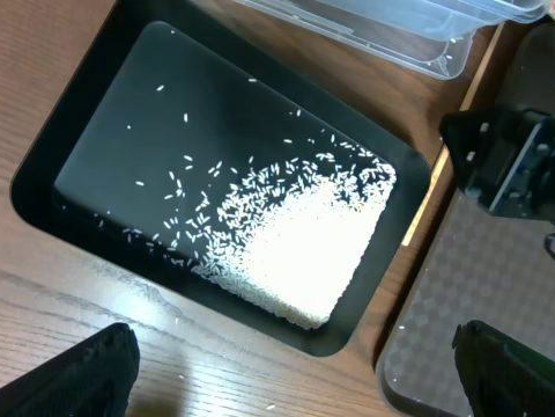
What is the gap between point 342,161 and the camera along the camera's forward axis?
1.095ft

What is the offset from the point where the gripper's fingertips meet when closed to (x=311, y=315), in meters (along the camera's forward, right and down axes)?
(0.244, 0.028, 0.063)

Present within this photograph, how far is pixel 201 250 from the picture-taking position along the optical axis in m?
0.32

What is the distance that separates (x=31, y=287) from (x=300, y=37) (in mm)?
298

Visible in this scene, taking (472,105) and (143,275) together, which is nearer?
(143,275)

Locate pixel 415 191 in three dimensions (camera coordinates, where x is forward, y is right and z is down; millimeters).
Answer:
(347, 130, -16)

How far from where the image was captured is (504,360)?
0.07 metres

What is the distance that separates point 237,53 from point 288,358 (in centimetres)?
26.7

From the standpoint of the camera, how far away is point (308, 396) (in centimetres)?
34.4

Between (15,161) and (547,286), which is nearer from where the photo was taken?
(15,161)

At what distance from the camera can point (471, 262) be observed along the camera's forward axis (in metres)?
0.36

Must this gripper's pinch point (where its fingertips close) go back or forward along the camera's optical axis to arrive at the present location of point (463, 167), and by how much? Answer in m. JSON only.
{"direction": "forward", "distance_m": 0.168}

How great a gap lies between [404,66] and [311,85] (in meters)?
0.09

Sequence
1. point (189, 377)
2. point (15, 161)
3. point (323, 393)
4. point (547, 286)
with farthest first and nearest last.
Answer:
point (547, 286) > point (323, 393) > point (189, 377) > point (15, 161)

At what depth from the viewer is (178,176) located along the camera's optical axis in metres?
0.31

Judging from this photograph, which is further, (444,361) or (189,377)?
(444,361)

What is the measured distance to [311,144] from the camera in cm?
32.8

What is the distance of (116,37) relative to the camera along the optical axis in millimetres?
290

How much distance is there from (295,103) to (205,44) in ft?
0.29

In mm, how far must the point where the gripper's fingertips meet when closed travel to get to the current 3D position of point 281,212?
234

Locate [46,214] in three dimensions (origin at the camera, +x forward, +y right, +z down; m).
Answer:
(0.293, -0.176, 0.005)

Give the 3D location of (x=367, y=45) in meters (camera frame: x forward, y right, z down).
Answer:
(0.328, 0.079, -0.144)

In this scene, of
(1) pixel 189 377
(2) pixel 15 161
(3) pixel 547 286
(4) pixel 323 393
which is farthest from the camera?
(3) pixel 547 286

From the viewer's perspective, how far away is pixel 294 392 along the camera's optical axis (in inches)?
13.44

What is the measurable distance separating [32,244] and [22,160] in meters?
0.07

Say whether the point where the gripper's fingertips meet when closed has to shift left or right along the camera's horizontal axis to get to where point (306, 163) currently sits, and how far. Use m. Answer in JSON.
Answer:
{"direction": "right", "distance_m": 0.023}

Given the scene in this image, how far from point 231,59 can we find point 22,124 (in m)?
0.17
